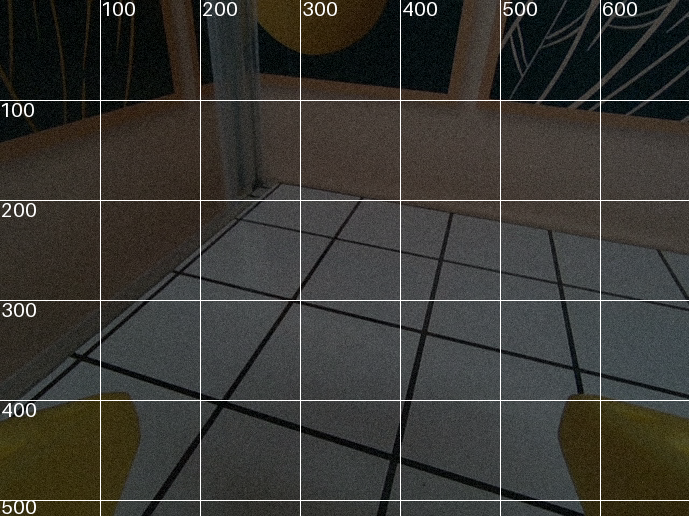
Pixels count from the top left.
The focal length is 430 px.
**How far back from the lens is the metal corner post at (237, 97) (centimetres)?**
48.8 centimetres.

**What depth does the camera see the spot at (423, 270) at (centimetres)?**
36.5 centimetres.

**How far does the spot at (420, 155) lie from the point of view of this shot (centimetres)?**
48.4 centimetres.

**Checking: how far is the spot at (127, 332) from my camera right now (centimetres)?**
28.4 centimetres.

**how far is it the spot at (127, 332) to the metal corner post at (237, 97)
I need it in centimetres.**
31.3 centimetres.

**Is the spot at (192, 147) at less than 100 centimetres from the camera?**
Yes.

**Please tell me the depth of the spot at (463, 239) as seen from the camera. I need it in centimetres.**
41.3 centimetres.

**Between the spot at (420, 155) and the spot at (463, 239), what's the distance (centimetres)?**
12.5 centimetres.

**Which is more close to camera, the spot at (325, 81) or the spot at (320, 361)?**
The spot at (320, 361).

